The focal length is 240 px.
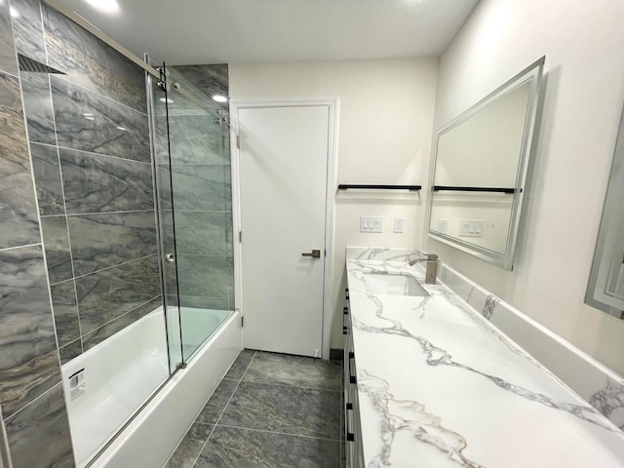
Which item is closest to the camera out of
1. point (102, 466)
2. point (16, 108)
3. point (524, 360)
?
point (16, 108)

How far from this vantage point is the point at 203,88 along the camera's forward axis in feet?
6.43

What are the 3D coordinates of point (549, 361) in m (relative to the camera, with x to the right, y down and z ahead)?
(0.72, 0.38, 0.74)

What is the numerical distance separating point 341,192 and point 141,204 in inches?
60.6

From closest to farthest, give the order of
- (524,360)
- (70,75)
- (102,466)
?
(524,360) < (102,466) < (70,75)

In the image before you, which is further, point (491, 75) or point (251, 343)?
point (251, 343)

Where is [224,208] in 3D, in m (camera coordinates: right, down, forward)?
(-0.75, -0.22, 2.11)

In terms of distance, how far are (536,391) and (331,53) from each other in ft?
6.76

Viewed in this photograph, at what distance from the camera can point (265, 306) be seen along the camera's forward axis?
2.19 meters

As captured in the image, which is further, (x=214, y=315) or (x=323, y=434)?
(x=214, y=315)

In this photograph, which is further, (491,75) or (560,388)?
(491,75)

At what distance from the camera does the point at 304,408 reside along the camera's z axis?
5.46 ft

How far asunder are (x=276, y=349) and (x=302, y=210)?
1290 millimetres

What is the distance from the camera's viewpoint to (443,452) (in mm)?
488

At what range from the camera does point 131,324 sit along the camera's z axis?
71.6 inches

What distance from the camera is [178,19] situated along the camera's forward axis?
1.43 m

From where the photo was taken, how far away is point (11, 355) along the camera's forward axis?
67 centimetres

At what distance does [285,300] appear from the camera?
2.16 metres

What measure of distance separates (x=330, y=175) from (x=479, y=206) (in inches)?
41.8

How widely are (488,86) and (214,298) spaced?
2.35m

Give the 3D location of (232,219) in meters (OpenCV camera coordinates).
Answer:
(-0.69, -0.12, 2.11)

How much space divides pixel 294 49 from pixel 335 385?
2.47m

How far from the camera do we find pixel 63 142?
134 centimetres
